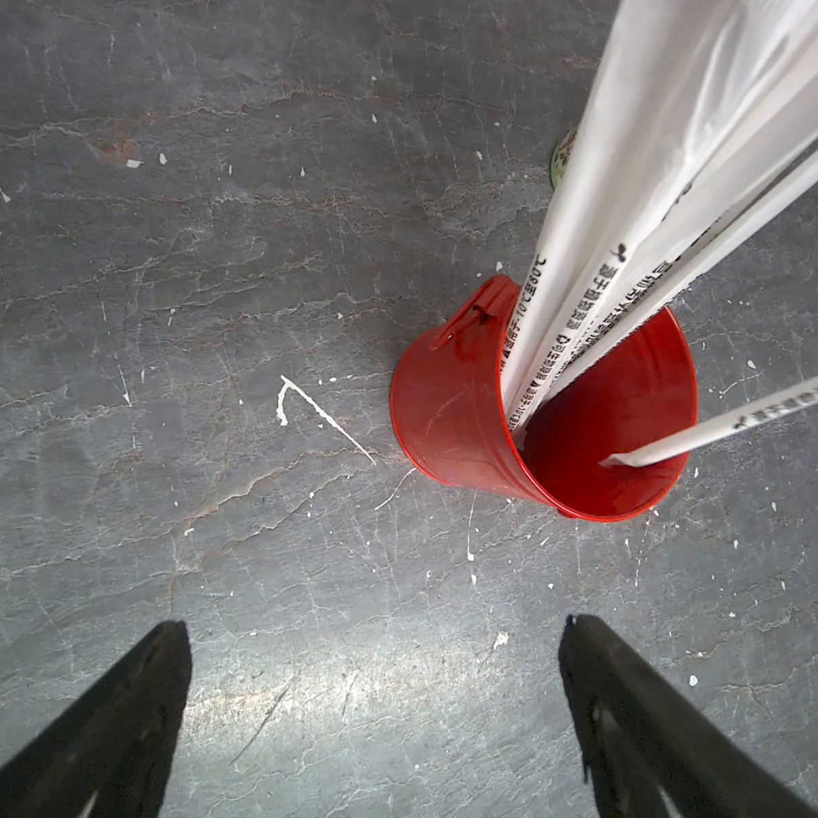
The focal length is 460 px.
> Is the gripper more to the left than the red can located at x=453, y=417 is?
Yep
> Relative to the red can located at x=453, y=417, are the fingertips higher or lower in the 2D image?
Lower
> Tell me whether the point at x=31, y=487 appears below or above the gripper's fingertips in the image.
Above
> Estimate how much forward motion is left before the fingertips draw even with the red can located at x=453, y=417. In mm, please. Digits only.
108
